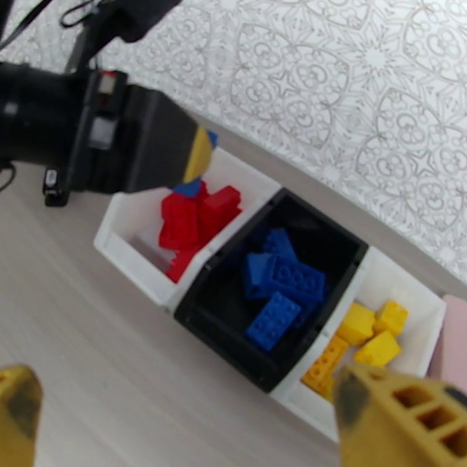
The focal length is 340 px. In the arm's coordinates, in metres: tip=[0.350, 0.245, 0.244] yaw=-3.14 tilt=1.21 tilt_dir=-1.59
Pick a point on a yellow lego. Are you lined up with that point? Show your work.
Yellow lego: at (355, 330)
Spot straight below the gripper: (181, 445)
Gap right in the image ≈ 0.182 m
Gap up in the image ≈ 0.103 m
Image right, in the arm's axes = (cos(yaw), sin(yaw)) = (cos(-3.14), sin(-3.14)) = (-1.000, -0.002)
Image up, in the arm's axes = (-sin(yaw), cos(yaw)) = (0.002, -1.000)
Move = gap right × image right + gap up × image up = 0.182 × (-1.000, -0.002) + 0.103 × (0.002, -1.000) = (-0.182, -0.103) m
Target = tip + move = (0.350, 0.245) + (-0.182, -0.103) = (0.168, 0.142) m
Length of the move = √((-0.182)² + (-0.103)²) = 0.209 m
Lined up (within 0.02 m)? 0.209 ≥ 0.02, so no
